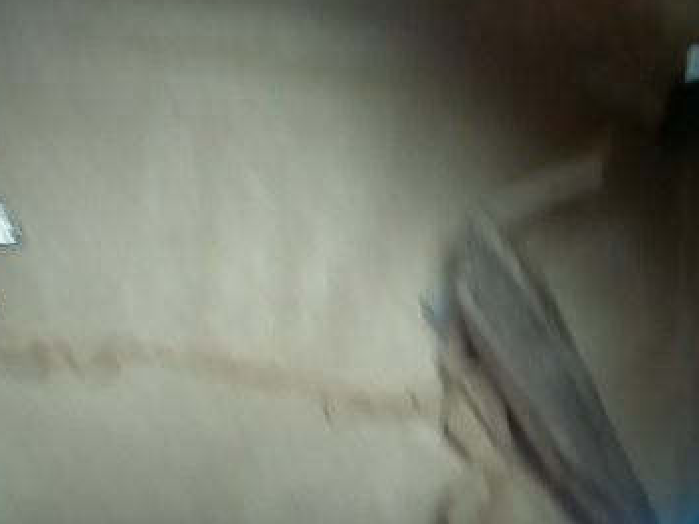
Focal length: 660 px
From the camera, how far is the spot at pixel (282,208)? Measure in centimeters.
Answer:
13.8 cm
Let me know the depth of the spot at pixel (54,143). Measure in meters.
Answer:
0.134 m
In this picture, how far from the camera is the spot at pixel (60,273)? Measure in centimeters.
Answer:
12.8 cm
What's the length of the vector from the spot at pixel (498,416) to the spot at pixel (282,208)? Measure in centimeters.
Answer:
6.2 cm
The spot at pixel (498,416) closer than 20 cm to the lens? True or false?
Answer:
true
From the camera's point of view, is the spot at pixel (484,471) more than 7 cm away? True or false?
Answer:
true
